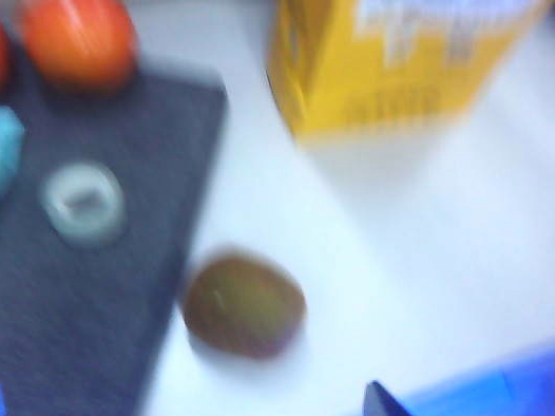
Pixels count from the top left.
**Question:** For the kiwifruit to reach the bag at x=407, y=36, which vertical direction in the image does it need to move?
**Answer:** Up

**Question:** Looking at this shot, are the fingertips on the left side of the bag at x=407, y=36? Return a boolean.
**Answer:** True

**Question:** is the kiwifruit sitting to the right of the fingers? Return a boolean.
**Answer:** True

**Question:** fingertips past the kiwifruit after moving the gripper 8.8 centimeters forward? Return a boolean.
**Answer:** False

